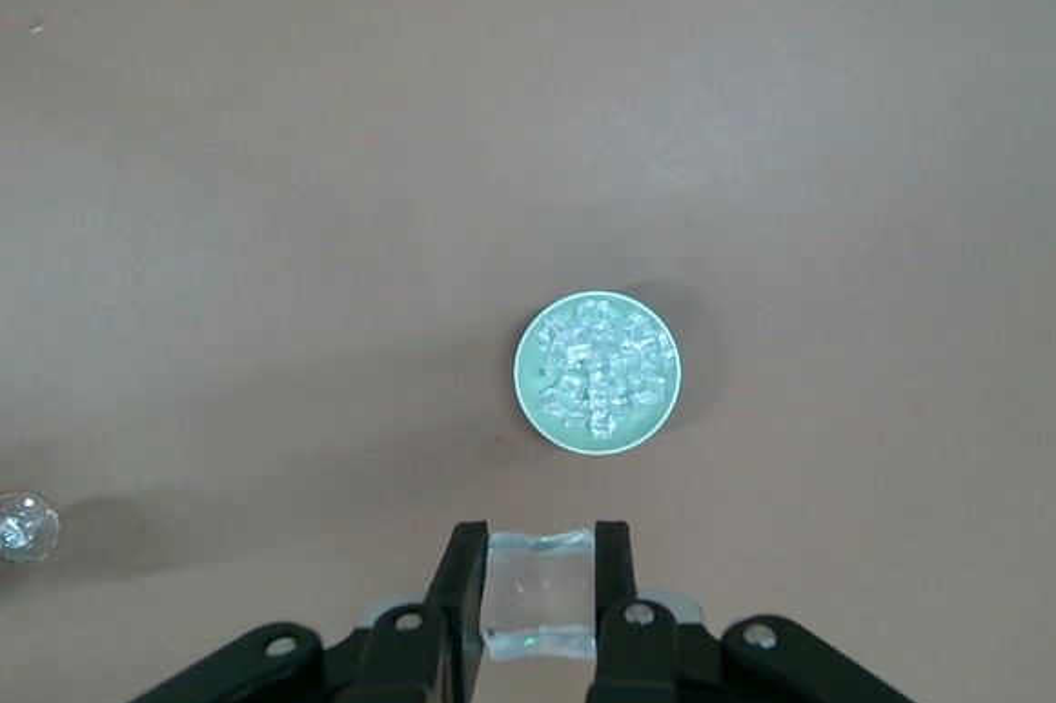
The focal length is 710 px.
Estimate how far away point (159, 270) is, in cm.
62.1
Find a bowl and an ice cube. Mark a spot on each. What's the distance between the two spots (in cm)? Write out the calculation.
Bowl: pixel (601, 374), depth ≈ 58.7 cm
Ice cube: pixel (534, 596), depth ≈ 14.5 cm
Difference across the image ≈ 2.3 cm
Depth difference = 58.7 - 14.5 = 44.2 cm
Distance = sqrt(difference across the image^2 + depth difference^2) = sqrt(2.3^2 + 44.2^2) = 44.3 cm
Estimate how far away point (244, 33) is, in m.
0.596
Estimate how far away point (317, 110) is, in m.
0.602
